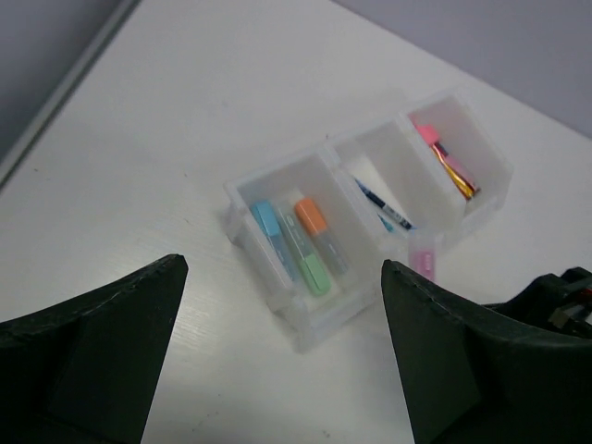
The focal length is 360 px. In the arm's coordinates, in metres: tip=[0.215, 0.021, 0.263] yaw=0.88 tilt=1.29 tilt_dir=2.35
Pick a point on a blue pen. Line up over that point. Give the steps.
Blue pen: pixel (262, 210)
Spot straight below the gripper: (211, 331)
Offset right in the picture ≈ 0.043 m
Offset up in the picture ≈ 0.134 m
Picture right, in the arm's axes = (cos(yaw), sin(yaw)) = (cos(0.88), sin(0.88)) = (0.637, 0.771)
Picture up, in the arm's axes = (-sin(yaw), cos(yaw)) = (-0.771, 0.637)
Move = offset right · picture right + offset up · picture up = 0.043 · (0.637, 0.771) + 0.134 · (-0.771, 0.637) = (-0.076, 0.119) m
Target = tip + move = (0.215, 0.021) + (-0.076, 0.119) = (0.139, 0.140) m
Length of the move = √((-0.076)² + 0.119²) = 0.141 m
Lined up before moving (within 0.02 m)? 0.141 ≥ 0.02, so no
